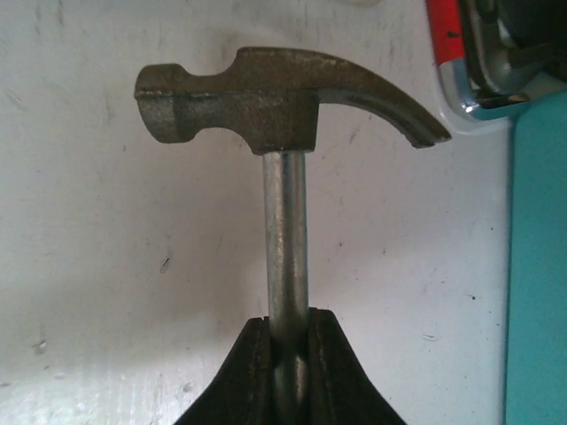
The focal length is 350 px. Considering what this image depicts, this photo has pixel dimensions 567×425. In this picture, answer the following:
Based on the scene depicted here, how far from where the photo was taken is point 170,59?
0.359 feet

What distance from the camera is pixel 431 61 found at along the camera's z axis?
0.516 ft

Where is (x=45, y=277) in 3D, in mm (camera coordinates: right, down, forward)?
(-67, 19, 96)

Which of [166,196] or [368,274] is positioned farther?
[368,274]

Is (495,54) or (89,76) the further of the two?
(495,54)

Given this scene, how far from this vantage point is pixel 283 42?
0.413 ft

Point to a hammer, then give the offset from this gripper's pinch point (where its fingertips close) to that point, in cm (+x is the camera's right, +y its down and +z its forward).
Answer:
[283,106], offset (0.0, -5.6, -2.0)

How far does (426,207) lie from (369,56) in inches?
2.80

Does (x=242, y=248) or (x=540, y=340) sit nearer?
(x=242, y=248)

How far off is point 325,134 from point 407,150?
0.04m

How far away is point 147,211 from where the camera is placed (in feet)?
0.35

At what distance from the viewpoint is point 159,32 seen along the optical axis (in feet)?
0.35

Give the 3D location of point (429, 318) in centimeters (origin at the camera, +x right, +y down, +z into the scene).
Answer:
(6.9, 5.0, 15.9)

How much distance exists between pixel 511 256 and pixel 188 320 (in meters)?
0.17

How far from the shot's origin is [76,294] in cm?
10.0

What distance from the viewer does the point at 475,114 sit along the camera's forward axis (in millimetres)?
159

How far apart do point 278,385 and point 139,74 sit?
77 mm

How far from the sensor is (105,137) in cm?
10.2
